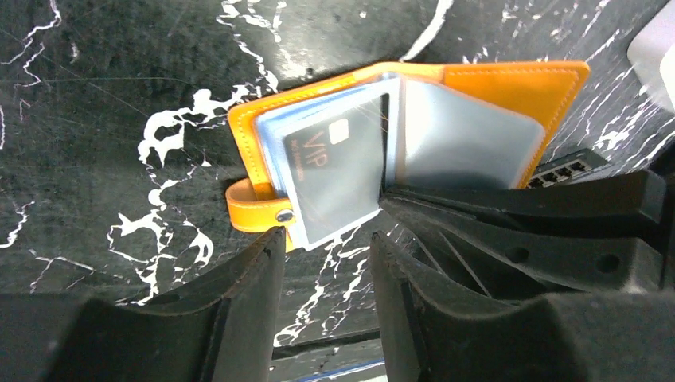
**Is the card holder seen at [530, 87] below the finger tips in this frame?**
no

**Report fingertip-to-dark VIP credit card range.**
41 mm

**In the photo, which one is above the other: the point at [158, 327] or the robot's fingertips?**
the robot's fingertips

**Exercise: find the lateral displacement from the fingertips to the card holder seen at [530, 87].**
right: 89 mm

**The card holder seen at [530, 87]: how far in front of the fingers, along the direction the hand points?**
48 mm

